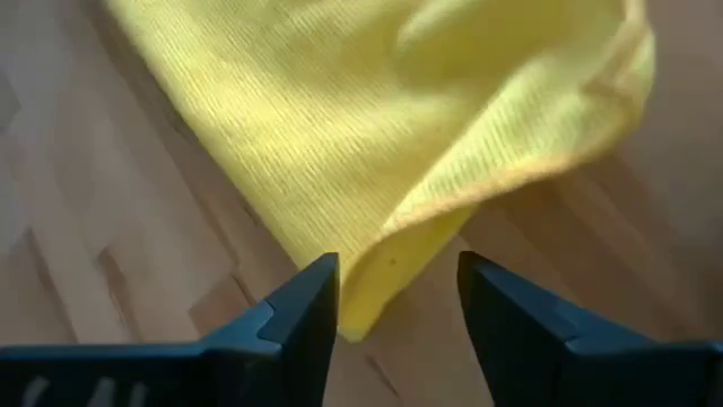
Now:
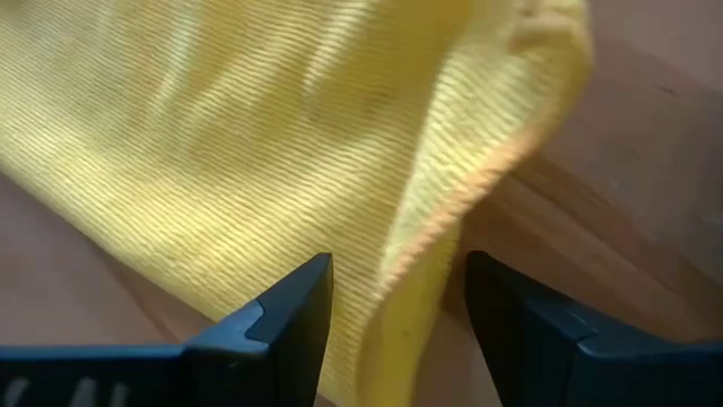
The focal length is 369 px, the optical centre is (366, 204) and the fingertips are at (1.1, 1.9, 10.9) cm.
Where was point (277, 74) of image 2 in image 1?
[378, 15]
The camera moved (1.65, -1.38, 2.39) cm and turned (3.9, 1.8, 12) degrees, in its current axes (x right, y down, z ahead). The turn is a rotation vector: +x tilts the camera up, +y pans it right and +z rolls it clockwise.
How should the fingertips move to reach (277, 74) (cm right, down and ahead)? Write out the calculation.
Match in image 1: (378, 15)
Lens distortion: small
With the camera's turn undone = (378, 15) rotated by (-3.9, -1.8, -12) degrees = (331, 48)
Shift in x = 331 − 277 = 54 px
Pixels from centre = 331 − 366 = -35 px
Depth = (focal length × move right − pixels from centre × move ahead) ÷ shift = (369 × 1.65 − (-35) × 2.39) ÷ 54 = (608.85 − (-83.65)) ÷ 54 = 692.5 ÷ 54 = 12.8 cm
Right of the camera = (x − centre x) × depth ÷ focal length = (277 − 366) × 12.8 ÷ 369 = -3.1 cm
Down from the camera = (y − centre y) × depth ÷ focal length = (74 − 204) × 12.8 ÷ 369 = -4.5 cm
From the fingertips = (right, down, depth) − fingertips = (-3.1, -4.5, 12.8) − (1.1, 1.9, 10.9) = (-4.2, -6.4, 1.9) cm
Between the fingers? no
